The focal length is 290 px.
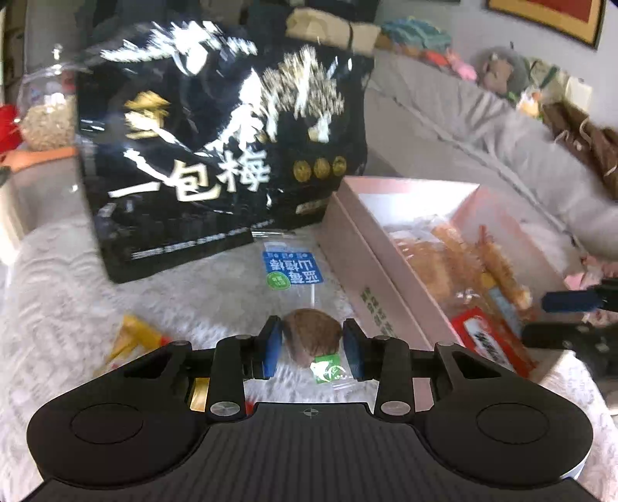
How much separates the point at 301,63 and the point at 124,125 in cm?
12.7

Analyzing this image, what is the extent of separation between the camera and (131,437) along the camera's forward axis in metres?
0.044

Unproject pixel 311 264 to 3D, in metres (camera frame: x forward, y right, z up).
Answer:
(0.234, 0.001, -0.007)

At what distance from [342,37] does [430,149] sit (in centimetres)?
91.7

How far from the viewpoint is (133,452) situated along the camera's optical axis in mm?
40

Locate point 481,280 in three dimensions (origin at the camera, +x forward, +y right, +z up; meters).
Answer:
(0.228, 0.155, -0.022)

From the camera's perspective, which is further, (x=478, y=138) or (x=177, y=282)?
(x=478, y=138)

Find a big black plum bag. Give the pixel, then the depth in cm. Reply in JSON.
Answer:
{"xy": [216, 147], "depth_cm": 17.2}

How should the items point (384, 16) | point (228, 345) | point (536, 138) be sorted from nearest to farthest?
point (228, 345) → point (536, 138) → point (384, 16)

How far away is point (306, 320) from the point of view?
14.7 cm

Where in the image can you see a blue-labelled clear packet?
(291,270)

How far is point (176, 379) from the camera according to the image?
7.0 centimetres

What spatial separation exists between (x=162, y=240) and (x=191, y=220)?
0.024 m

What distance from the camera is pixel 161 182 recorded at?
0.161 metres

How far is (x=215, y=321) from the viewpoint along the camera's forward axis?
179mm

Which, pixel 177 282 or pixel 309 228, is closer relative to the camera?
pixel 177 282

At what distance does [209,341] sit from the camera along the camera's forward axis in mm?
168

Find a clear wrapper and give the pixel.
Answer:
[313,340]

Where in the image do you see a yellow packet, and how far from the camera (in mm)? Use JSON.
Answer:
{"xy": [131, 340], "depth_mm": 150}

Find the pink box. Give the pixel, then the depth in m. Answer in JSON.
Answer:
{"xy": [370, 278], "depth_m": 0.193}

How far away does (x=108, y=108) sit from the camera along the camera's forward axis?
11.8 cm

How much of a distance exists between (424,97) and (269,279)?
57.82 inches
